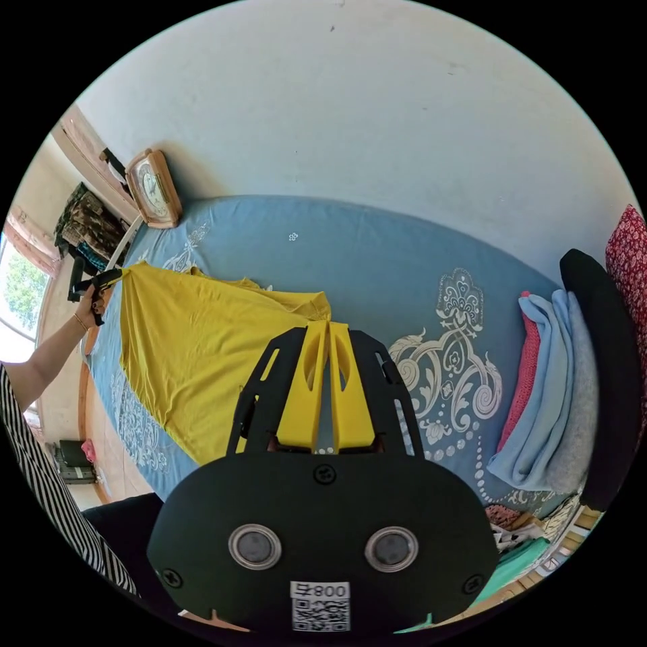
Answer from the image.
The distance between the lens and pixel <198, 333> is four hundred one millimetres.
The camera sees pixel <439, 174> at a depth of two hundred seventy-five millimetres.
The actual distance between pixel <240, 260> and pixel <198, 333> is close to two hundred nineteen millimetres.
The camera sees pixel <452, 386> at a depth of two hundred ninety-four millimetres.
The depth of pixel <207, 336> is three hundred ninety-six millimetres.
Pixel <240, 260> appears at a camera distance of four hundred fifty-four millimetres.
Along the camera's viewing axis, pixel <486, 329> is three hundred six millimetres out.
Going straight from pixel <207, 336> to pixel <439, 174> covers six hundred thirty-eight millimetres.
